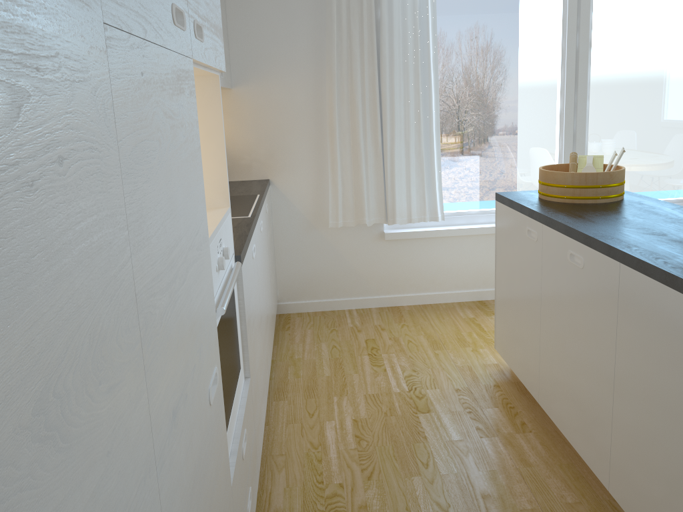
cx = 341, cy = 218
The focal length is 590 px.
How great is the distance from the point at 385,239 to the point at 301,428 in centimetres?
166

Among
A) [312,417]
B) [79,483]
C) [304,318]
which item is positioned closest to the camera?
[79,483]

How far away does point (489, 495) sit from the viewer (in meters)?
2.17

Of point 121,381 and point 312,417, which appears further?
point 312,417

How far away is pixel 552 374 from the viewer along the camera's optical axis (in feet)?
7.96

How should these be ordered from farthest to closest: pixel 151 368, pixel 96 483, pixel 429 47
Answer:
pixel 429 47
pixel 151 368
pixel 96 483

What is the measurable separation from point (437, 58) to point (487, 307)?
1717mm

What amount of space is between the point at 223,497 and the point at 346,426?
1383 mm

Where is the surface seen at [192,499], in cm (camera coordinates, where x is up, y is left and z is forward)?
(-49, 26, 103)

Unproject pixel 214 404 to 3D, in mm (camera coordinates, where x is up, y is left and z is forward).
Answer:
(-411, 281, 1307)

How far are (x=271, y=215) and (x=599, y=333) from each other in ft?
7.92

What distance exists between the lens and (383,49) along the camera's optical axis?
3.74 metres

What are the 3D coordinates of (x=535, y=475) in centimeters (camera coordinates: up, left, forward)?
(-99, -75, 227)

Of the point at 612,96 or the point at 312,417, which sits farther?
the point at 612,96

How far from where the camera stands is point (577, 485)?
2200 mm

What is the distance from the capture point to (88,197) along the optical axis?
62 cm

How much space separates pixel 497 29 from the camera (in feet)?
13.0

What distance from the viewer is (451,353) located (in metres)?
3.37

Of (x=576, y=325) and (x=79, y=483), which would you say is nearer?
(x=79, y=483)

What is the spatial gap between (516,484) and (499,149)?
244 centimetres

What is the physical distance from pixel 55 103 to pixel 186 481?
707 millimetres

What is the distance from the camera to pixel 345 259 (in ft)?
13.4

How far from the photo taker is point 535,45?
157 inches
